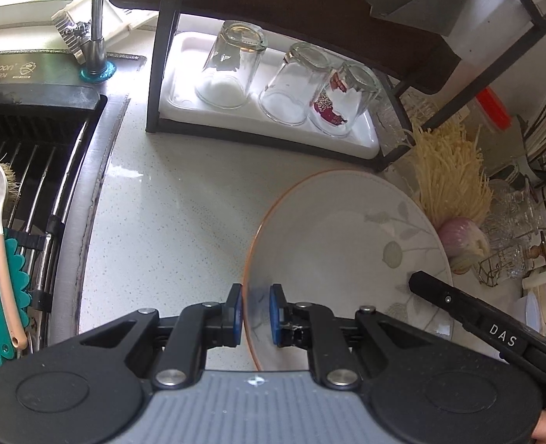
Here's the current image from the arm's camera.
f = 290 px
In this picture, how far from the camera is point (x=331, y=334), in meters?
0.08 meters or so.
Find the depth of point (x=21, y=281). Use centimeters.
Estimated at 21 centimeters.
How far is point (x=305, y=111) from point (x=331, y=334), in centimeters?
Straight line: 30 centimeters.
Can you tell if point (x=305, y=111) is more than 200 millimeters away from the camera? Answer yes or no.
Yes
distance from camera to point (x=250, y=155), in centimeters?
Estimated at 29 centimeters.
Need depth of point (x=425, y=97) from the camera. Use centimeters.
33 centimeters or so.
